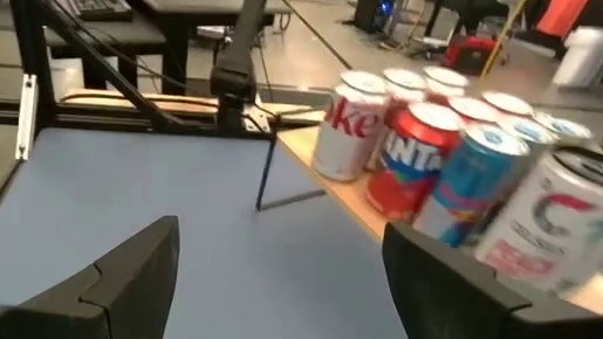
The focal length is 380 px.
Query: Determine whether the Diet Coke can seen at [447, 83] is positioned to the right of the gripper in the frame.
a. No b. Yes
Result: b
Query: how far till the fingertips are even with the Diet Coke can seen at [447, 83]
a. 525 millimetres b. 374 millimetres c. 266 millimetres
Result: b
